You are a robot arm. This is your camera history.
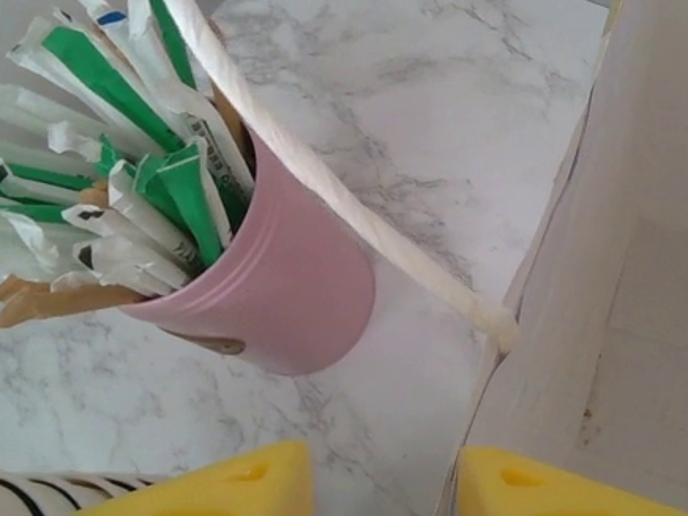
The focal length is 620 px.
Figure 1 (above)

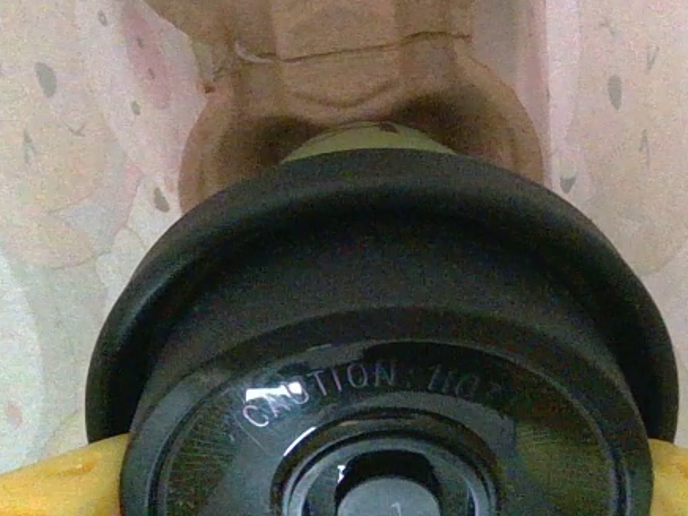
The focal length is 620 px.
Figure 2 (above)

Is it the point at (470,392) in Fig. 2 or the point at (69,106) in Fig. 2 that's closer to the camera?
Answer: The point at (470,392) in Fig. 2
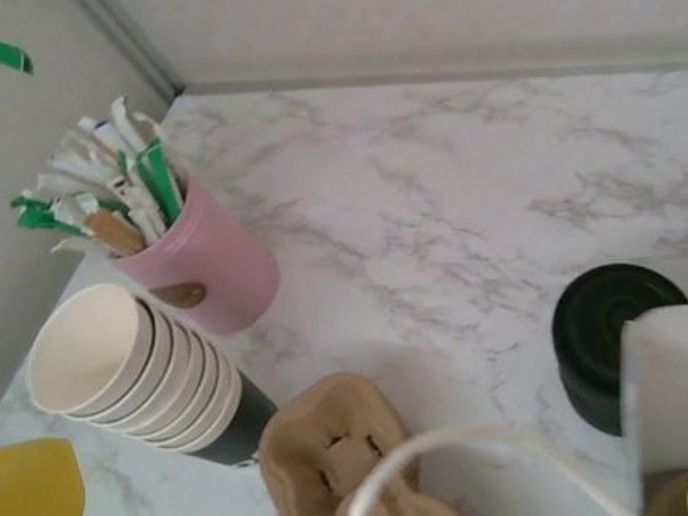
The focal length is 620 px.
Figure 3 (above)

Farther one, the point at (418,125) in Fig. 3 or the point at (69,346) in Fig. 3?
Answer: The point at (418,125) in Fig. 3
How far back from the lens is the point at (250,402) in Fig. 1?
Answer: Approximately 409 mm
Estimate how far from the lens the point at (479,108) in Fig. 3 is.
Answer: Approximately 664 mm
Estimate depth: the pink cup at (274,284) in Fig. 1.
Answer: Approximately 297 mm
